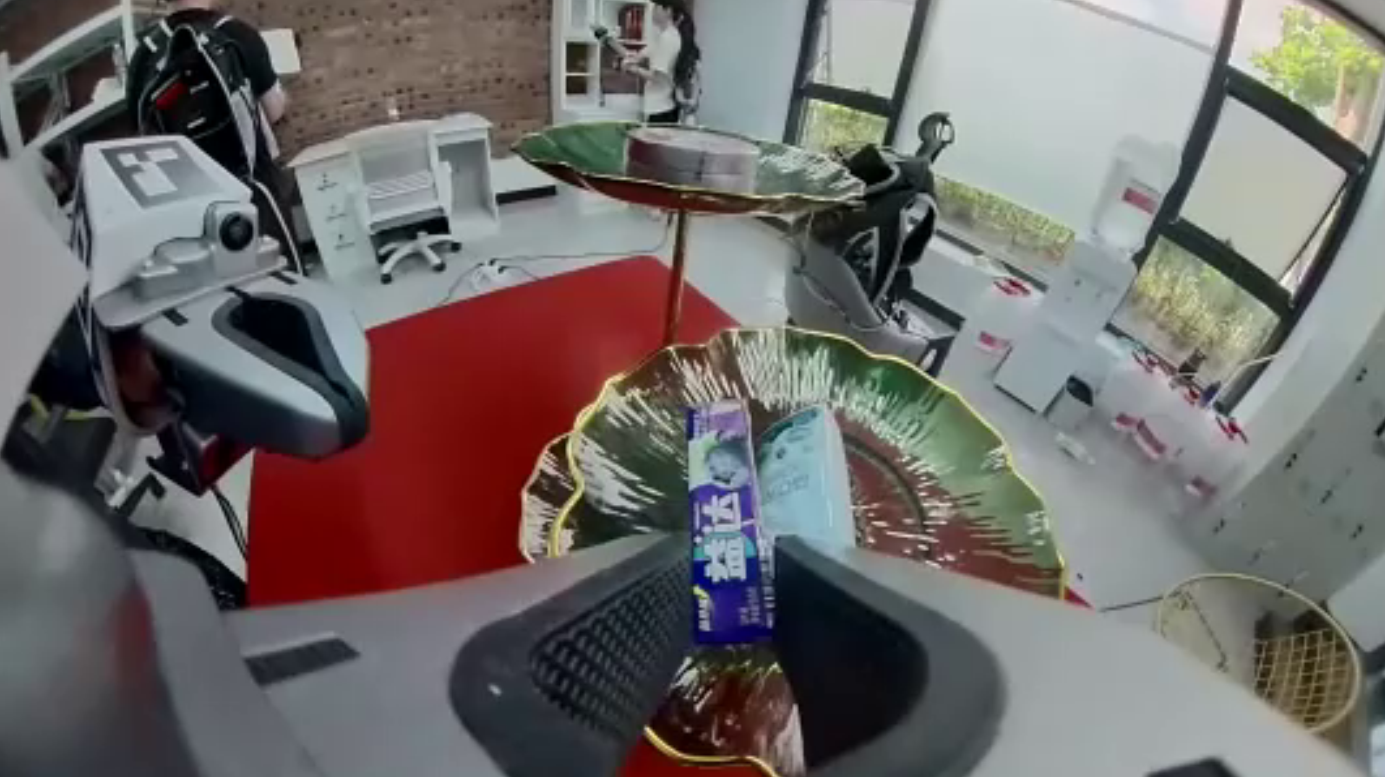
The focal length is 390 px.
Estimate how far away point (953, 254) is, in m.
2.204
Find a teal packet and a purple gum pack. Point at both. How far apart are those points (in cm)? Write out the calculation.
Teal packet: at (809, 475), depth ≈ 13.4 cm
Purple gum pack: at (726, 535), depth ≈ 10.3 cm
Gap across the image ≈ 2.9 cm
Depth gap = 13.4 − 10.3 = 3.1 cm
Straight-line distance = √(gap across the image² + depth gap²) = √(2.9² + 3.1²) = 4.2 cm
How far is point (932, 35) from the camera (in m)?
1.976
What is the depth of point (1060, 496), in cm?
131.0
